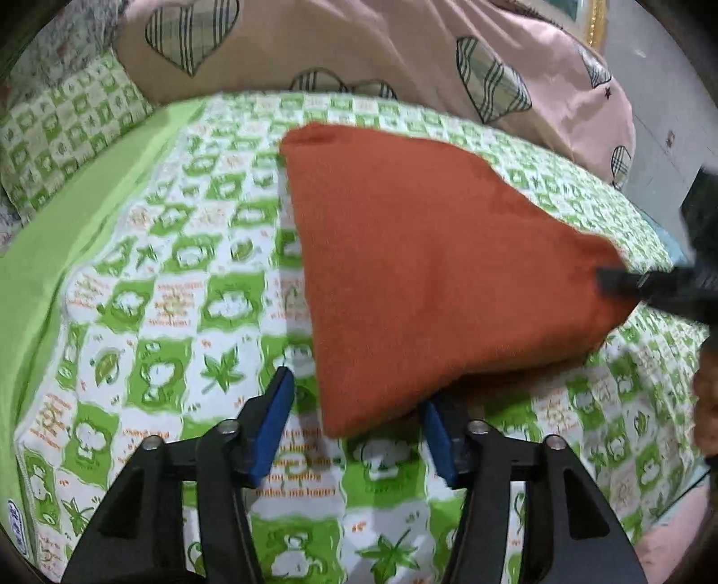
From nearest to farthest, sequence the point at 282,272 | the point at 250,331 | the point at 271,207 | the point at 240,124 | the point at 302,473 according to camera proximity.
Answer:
the point at 302,473
the point at 250,331
the point at 282,272
the point at 271,207
the point at 240,124

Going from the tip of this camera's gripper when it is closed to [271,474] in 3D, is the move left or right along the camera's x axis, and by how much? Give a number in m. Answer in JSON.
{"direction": "left", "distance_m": 0.036}

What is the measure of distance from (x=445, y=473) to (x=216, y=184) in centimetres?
29.1

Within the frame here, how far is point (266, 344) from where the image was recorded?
14.4cm

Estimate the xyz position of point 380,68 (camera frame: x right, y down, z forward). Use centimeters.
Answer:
(4.9, -41.9, 36.6)

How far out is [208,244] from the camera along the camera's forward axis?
0.614 ft

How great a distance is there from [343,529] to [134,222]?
28.1 centimetres

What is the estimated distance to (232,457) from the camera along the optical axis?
0.215 feet

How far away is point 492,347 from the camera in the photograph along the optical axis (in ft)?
0.349

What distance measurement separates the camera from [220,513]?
4.3cm

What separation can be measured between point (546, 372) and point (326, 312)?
15.8 cm

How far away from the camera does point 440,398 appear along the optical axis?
93mm

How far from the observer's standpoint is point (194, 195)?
8.75 inches

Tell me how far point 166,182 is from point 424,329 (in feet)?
0.970

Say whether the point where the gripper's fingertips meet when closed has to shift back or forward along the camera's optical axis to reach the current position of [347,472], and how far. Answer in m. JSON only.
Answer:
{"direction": "back", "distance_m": 0.024}

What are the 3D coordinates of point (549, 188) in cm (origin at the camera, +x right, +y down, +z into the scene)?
(33.7, -19.4, 36.0)

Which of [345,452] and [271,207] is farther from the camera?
[271,207]

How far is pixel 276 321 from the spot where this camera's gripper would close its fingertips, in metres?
0.055

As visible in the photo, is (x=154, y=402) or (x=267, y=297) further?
(x=267, y=297)

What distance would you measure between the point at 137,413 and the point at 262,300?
0.103 meters

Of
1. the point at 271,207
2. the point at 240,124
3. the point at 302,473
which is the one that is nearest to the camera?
the point at 302,473

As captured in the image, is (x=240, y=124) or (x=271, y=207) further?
(x=240, y=124)

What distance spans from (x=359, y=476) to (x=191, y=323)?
0.410 feet

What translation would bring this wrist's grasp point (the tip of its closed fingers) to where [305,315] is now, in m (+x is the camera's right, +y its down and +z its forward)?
(-0.028, -0.026, 0.030)

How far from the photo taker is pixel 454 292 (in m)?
0.128

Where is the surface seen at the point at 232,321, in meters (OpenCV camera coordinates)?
(-0.071, 0.012, 0.150)

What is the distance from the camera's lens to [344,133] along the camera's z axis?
0.266 metres
